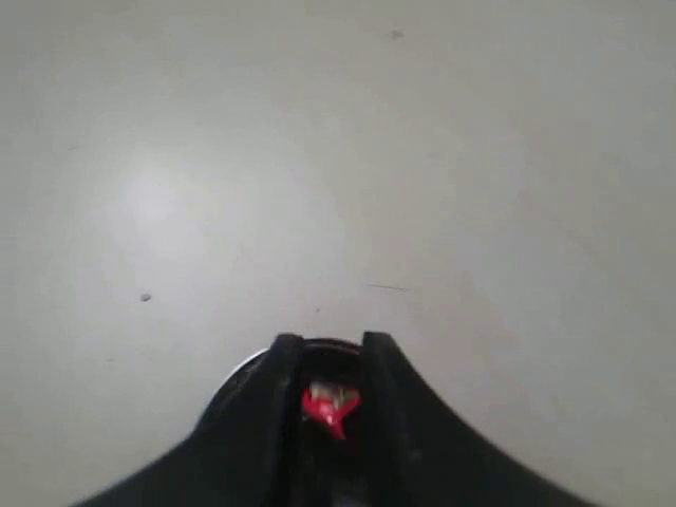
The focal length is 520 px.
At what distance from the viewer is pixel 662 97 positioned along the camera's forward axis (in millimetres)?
297

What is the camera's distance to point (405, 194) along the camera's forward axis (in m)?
0.269

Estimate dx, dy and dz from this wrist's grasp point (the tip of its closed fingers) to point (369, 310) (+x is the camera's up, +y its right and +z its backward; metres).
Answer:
(-0.004, 0.015, -0.118)

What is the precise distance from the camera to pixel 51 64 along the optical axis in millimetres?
323

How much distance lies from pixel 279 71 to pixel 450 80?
0.336 feet

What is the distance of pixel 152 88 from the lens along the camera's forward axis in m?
0.312

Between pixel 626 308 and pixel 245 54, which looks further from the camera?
pixel 245 54

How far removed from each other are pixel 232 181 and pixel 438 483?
0.230 meters

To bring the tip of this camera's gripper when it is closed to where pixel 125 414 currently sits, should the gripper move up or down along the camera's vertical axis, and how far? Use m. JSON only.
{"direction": "down", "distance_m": 0.044}

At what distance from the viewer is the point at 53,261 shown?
254 millimetres

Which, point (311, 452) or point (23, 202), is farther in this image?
point (23, 202)

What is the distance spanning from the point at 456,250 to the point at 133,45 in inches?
9.36

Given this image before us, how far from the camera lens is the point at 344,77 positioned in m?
0.313

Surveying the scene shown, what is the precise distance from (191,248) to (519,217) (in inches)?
6.41

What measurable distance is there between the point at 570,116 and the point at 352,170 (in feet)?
0.416

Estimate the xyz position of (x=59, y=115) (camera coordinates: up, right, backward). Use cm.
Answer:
(6.7, -15.9, -30.2)

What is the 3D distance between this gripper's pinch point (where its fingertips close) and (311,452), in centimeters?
6.4

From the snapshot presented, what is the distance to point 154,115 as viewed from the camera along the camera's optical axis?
0.985 ft

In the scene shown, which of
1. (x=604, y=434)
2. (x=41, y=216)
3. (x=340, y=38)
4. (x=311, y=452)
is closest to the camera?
(x=311, y=452)

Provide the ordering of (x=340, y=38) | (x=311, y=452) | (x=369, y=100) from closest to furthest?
(x=311, y=452) < (x=369, y=100) < (x=340, y=38)

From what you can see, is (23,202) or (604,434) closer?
(604,434)

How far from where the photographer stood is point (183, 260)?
253 millimetres

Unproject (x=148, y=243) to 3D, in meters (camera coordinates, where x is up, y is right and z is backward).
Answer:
(-0.006, -0.093, -0.258)

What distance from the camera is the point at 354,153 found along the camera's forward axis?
0.283m

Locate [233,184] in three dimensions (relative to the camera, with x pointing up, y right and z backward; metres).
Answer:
(0.025, -0.054, -0.275)

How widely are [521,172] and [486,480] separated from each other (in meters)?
0.232

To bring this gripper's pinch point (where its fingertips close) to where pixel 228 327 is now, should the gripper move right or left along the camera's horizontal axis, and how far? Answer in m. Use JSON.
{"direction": "left", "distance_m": 0.048}
